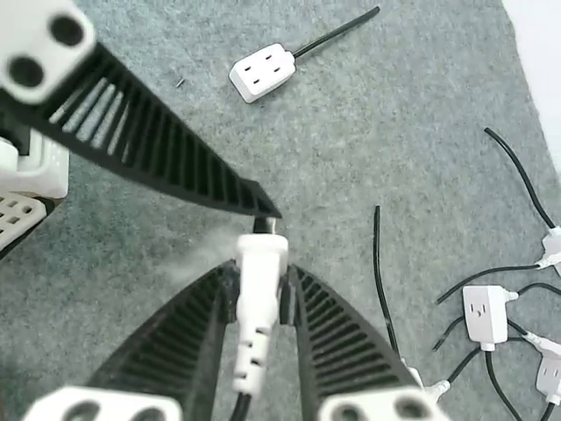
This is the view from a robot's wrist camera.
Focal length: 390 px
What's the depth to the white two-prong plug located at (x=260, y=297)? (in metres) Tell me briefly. Looks like 0.118 m.
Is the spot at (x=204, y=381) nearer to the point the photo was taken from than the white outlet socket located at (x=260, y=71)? yes
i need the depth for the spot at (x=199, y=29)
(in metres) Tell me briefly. Estimated at 0.333 m.
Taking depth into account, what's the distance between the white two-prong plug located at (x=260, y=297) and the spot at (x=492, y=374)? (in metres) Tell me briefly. Just about 0.338 m.
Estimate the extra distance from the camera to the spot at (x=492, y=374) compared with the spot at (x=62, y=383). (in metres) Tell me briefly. Just about 0.113 m.
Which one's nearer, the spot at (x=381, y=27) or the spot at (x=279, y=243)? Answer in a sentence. Pretty sure it's the spot at (x=279, y=243).
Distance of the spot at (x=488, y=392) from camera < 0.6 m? yes
